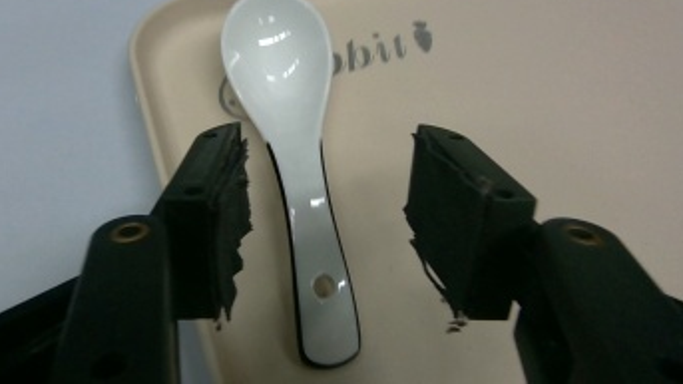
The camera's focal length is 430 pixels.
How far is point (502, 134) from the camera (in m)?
0.17
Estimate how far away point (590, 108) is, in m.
0.18
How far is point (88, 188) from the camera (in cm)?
14.9
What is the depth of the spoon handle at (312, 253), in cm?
13.8
